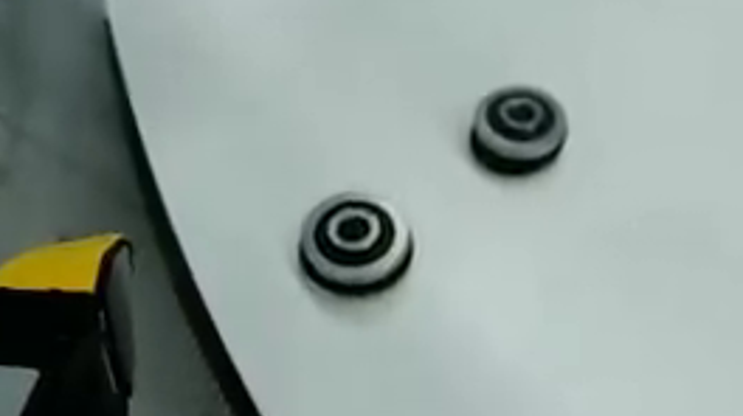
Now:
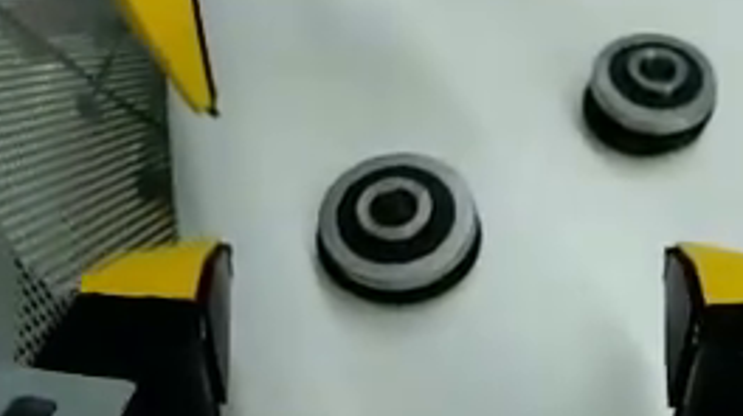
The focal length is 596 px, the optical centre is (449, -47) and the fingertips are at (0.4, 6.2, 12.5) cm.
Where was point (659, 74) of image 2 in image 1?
[523, 116]
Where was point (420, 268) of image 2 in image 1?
[375, 268]
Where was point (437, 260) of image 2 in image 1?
[386, 261]
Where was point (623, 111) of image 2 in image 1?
[498, 144]
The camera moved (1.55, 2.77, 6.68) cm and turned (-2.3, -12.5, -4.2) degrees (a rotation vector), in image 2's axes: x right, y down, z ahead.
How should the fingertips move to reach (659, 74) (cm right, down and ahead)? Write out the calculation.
In image 1: (523, 116)
Lens distortion: small
With the camera's turn undone = (523, 116) rotated by (2.3, 12.5, 4.2) degrees = (647, 108)
Disparity in y = 108 - 74 = 34 px
Pixels from centre = 108 - (-47) = 155 px
Depth = (focal length * move down - pixels from centre * move ahead) / disparity = (596 * 2.77 - 155 * 6.68) / 34 = (1650.92 - 1035.4) / 34 = 615.52 / 34 = 18.1 cm
Right of the camera ~ 6.8 cm
Down from the camera ~ 3.9 cm
Offset = (right, down, depth) - fingertips = (6.8, 3.9, 18.1) - (0.4, 6.2, 12.5) = (6.4, -2.3, 5.6) cm
Between the fingers? no
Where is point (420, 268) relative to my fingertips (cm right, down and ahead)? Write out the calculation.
In image 1: (375, 268)
Lens distortion: too large to triangulate
Estimated depth ~ 13.0 cm
Right of the camera ~ -0.7 cm
Down from the camera ~ 7.7 cm
Offset = (right, down, depth) - fingertips = (-0.7, 7.7, 13.0) - (0.4, 6.2, 12.5) = (-1.1, 1.5, 0.5) cm
Between the fingers? maybe
